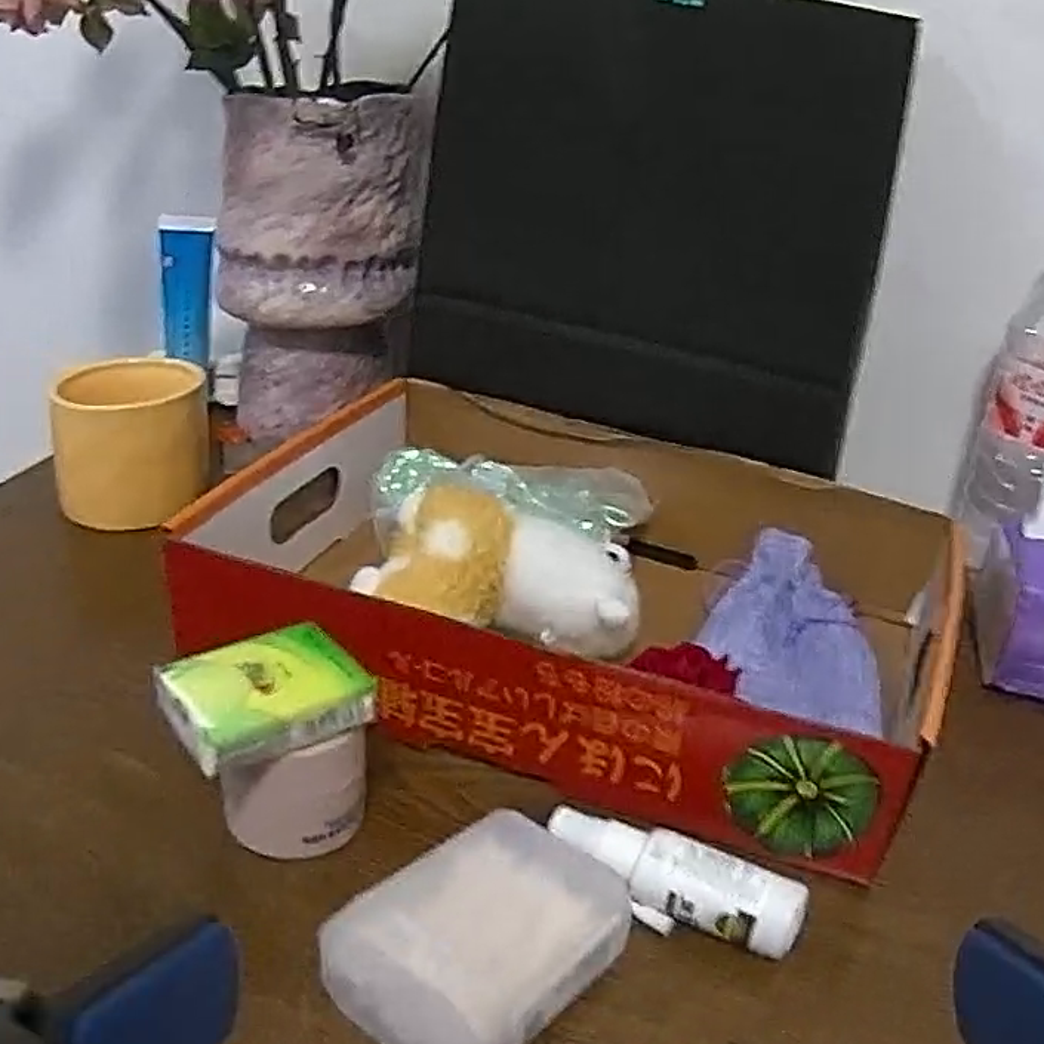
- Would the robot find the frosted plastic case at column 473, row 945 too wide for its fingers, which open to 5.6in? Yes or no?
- No
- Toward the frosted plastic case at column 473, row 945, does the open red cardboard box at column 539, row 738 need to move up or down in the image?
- Down
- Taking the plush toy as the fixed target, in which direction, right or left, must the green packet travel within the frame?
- Right
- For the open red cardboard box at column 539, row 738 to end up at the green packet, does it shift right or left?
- Left
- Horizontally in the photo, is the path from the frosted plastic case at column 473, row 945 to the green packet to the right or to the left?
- Left
